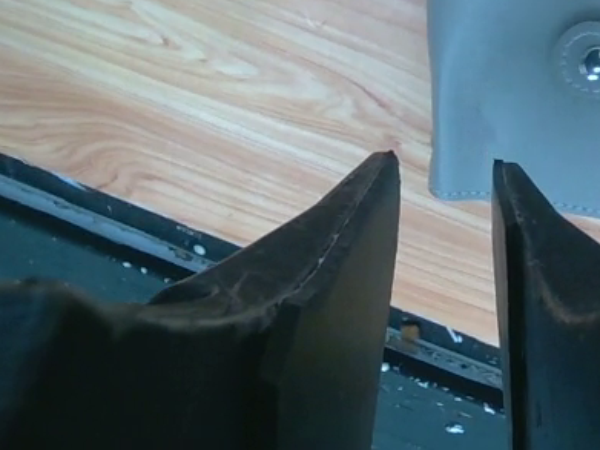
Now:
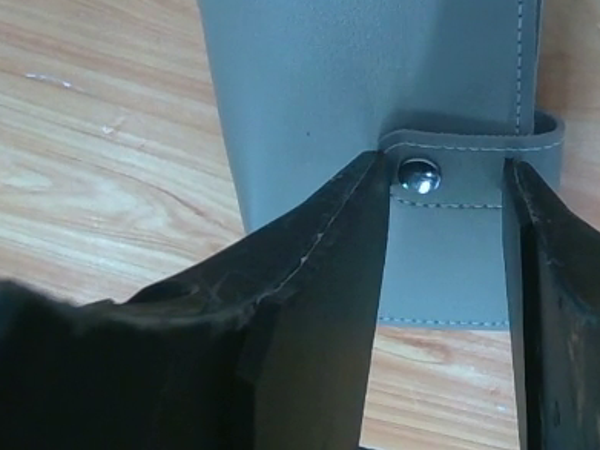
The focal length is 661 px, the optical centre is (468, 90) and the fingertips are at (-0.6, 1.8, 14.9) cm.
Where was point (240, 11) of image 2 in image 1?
out of view
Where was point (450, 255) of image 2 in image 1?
out of view
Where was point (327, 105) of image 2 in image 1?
out of view
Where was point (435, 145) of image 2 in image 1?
out of view
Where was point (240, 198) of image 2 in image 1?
[432, 85]
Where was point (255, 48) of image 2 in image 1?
out of view
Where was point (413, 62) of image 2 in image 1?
out of view
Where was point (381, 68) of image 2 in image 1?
out of view
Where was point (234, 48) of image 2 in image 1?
out of view
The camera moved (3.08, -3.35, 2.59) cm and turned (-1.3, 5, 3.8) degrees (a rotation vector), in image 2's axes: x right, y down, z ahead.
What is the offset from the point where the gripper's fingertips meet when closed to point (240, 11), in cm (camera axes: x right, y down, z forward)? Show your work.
In image 1: out of view, so can't triangulate
Depth ≈ 14.2 cm
Right of the camera = (x − centre x) × depth / focal length = (240 − 468) × 14.2 / 661 = -4.9 cm
Down from the camera = (y − centre y) × depth / focal length = (11 − 90) × 14.2 / 661 = -1.7 cm
From the fingertips = (right, down, depth) − fingertips = (-4.9, -1.7, 14.2) − (-0.6, 1.8, 14.9) = (-4.3, -3.5, -0.7) cm
If I closed now, would that point be between the fingertips? no
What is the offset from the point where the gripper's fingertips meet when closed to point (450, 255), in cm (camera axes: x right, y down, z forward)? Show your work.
In image 1: out of view, so can't triangulate
Depth ≈ 16.3 cm
Right of the camera = (x − centre x) × depth / focal length = (450 − 468) × 16.3 / 661 = -0.4 cm
Down from the camera = (y − centre y) × depth / focal length = (255 − 90) × 16.3 / 661 = 4.1 cm
From the fingertips = (right, down, depth) − fingertips = (-0.4, 4.1, 16.3) − (-0.6, 1.8, 14.9) = (0.2, 2.3, 1.4) cm
If I closed now, would that point be between the fingertips? no
